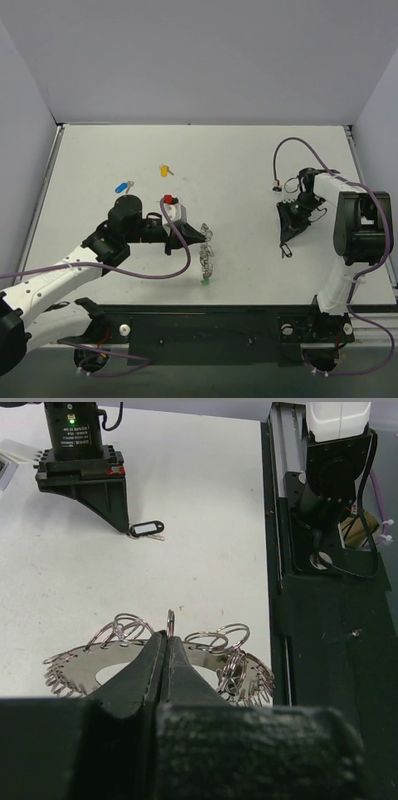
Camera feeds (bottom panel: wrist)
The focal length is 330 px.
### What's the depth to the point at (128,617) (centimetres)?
37.2 centimetres

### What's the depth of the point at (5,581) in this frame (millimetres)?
389 millimetres

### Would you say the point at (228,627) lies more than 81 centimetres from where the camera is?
No

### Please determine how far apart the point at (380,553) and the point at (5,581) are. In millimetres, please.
499 millimetres

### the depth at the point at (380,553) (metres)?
0.465 metres

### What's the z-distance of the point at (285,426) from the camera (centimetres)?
61.4 centimetres

